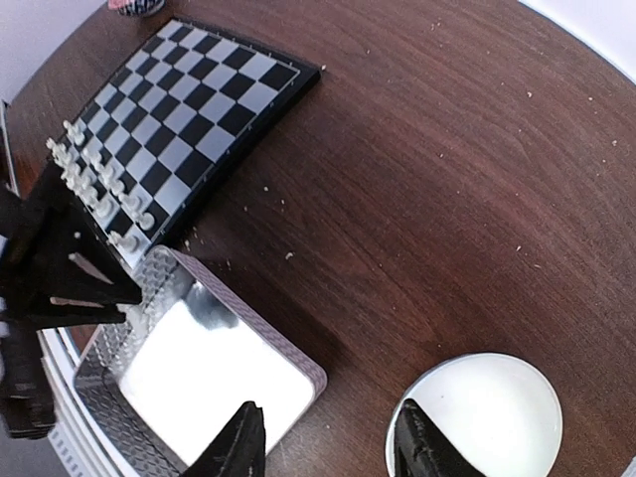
### What's the tool-frame vertical offset between the gripper's line and the board near <200, 93>?
up 3.8 in

### Does the board near <200, 93> lie on the left-hand or right-hand side of the gripper?
left

### How far away along the pointing direction is the board near <200, 93> from the gripper fingertips?
approximately 11.8 in

